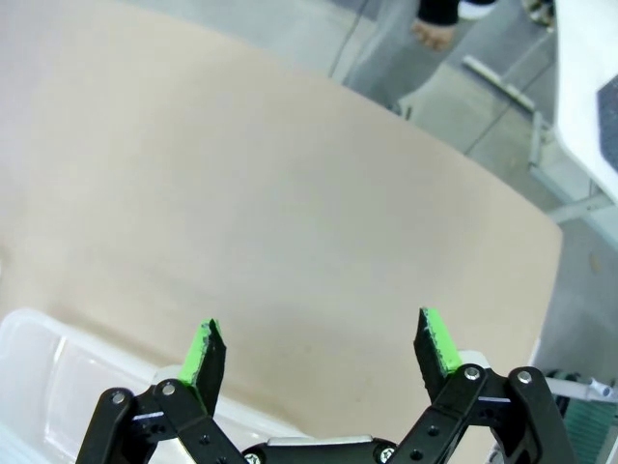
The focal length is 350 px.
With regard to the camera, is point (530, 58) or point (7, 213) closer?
point (7, 213)

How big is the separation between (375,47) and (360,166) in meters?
0.76

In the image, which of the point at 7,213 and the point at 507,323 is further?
the point at 507,323

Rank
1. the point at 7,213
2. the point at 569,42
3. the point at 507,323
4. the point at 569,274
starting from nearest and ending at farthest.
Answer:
the point at 7,213, the point at 507,323, the point at 569,42, the point at 569,274

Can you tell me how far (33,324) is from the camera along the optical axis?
30.5 centimetres

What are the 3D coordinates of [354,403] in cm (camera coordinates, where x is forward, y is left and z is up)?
(35.6, -5.0, -18.1)

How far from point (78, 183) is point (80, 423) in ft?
0.91

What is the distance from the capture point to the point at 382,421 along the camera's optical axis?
35.7cm

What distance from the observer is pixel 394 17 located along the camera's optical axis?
79.6 centimetres

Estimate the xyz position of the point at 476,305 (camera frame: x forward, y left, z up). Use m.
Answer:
(0.402, -0.210, -0.084)

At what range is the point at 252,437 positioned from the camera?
330 millimetres

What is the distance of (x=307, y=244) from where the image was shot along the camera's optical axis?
380 millimetres

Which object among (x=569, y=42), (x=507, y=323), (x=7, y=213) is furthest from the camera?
(x=569, y=42)

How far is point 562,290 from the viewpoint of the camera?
145.8 cm

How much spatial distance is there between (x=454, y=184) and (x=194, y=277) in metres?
0.34

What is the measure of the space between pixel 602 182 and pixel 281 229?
544 mm

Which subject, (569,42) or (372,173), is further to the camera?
(569,42)

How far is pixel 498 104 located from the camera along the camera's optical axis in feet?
5.63

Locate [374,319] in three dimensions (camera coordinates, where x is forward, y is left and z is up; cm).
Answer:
(37.7, -7.1, -8.9)

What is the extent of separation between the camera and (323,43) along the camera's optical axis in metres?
1.35

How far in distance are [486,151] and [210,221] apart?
167.7cm

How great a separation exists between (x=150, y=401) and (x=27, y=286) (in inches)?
14.07

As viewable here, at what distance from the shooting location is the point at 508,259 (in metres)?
0.42
